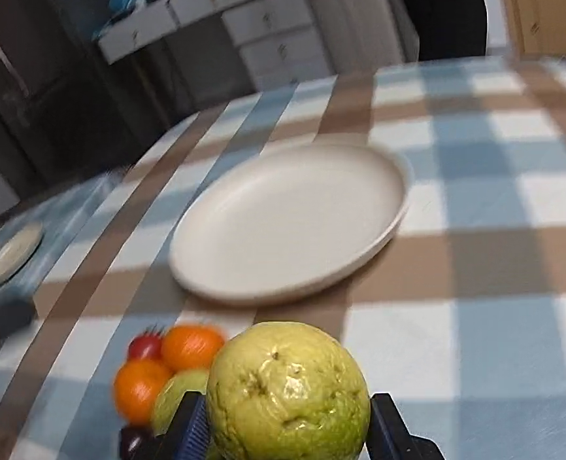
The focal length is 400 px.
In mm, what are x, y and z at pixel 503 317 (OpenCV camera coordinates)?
(131, 47, 208)

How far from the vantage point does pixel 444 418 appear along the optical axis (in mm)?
175

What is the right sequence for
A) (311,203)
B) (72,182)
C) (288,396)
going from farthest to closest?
1. (72,182)
2. (311,203)
3. (288,396)

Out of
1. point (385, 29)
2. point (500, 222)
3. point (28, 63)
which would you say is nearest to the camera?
point (500, 222)

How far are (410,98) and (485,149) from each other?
0.173 meters

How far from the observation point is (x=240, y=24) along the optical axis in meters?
1.633

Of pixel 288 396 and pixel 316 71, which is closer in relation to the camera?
pixel 288 396

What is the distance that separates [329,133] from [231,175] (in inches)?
5.61

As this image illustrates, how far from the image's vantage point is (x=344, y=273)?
0.840 feet

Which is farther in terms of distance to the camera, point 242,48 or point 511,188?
point 242,48

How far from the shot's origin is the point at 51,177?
2514 millimetres

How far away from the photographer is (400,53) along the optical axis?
155.4cm

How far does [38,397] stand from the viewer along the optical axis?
291mm

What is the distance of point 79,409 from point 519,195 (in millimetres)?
392

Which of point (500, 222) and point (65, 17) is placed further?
point (65, 17)

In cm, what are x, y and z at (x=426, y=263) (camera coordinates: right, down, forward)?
(9.8, 2.1, 26.2)

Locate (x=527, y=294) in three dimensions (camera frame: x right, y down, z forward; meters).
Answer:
(0.152, 0.033, 0.213)

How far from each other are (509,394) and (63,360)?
35.8 cm

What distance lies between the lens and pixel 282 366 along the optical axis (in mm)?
100

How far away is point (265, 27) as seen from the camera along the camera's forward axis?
162.4cm

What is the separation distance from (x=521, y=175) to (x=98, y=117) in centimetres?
222.2

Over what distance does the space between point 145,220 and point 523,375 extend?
1.394ft

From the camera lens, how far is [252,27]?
5.364 ft
